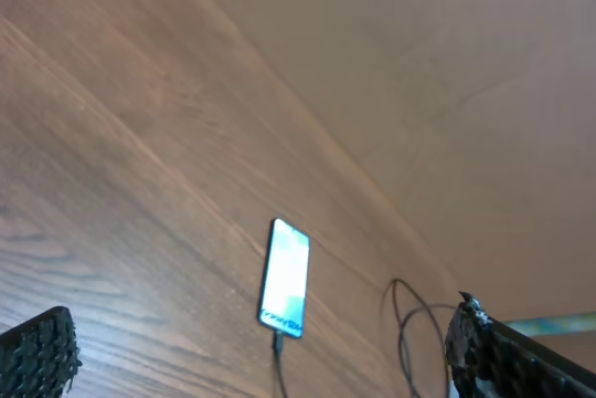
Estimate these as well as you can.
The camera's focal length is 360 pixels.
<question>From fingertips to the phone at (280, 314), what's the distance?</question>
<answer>39.8 cm from the fingertips.</answer>
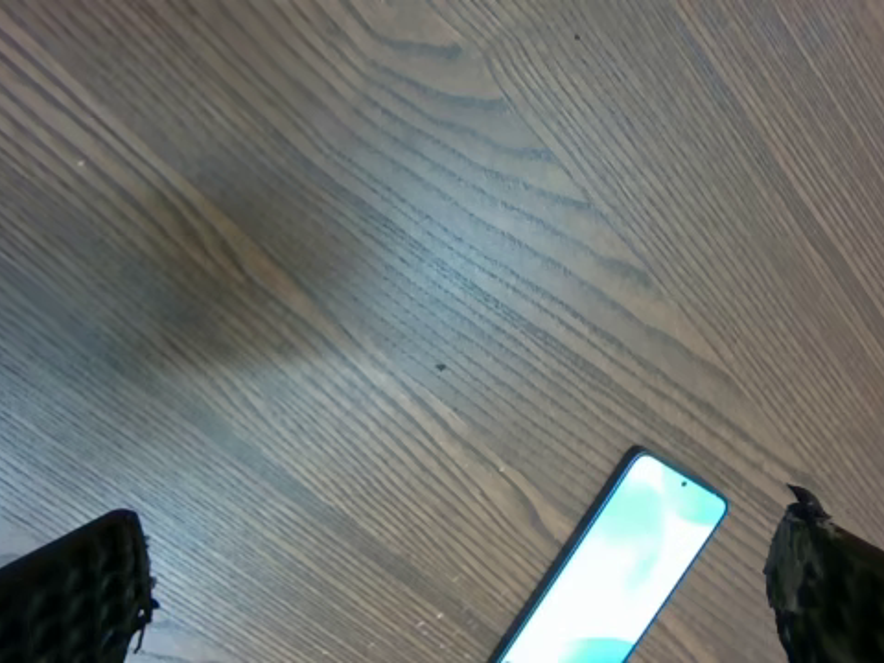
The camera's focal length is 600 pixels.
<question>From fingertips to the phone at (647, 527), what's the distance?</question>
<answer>27.6 cm from the fingertips.</answer>
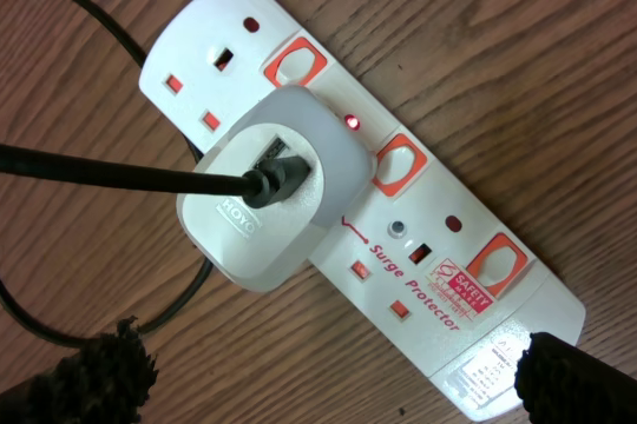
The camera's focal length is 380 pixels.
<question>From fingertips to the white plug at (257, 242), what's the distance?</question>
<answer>4.5 cm from the fingertips.</answer>
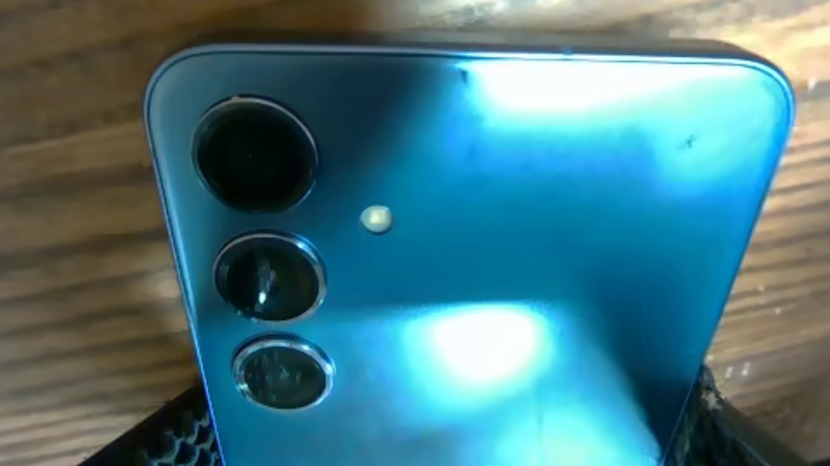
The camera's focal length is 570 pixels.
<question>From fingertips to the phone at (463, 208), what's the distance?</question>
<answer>4.4 cm from the fingertips.</answer>
